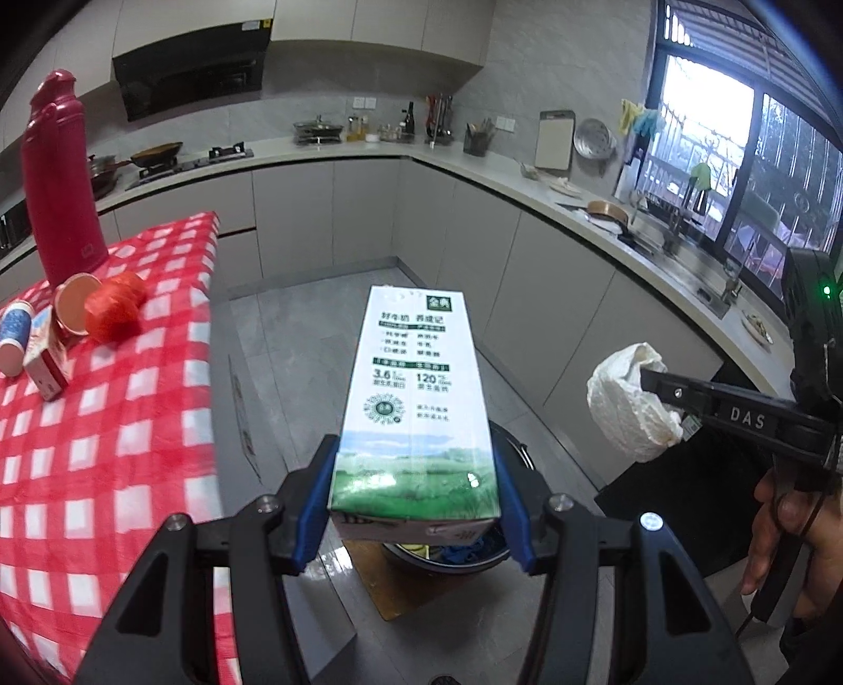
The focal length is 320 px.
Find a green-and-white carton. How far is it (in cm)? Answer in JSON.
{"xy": [414, 469], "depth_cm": 9.8}
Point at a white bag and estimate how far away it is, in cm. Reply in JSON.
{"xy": [633, 419], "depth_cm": 12.9}
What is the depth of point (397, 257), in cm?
207.8
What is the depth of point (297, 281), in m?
1.858
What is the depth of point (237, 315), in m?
1.606
